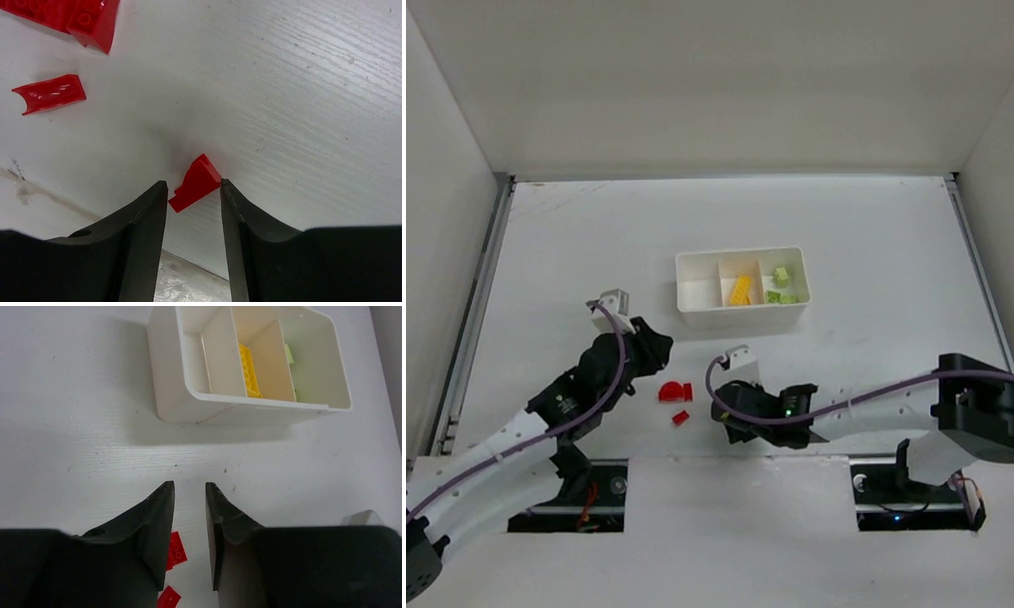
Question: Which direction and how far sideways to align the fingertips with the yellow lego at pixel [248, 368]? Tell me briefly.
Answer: Roughly 70 millimeters right for the yellow lego at pixel [248, 368].

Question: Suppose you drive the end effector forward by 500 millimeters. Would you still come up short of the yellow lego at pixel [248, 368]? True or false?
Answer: False.

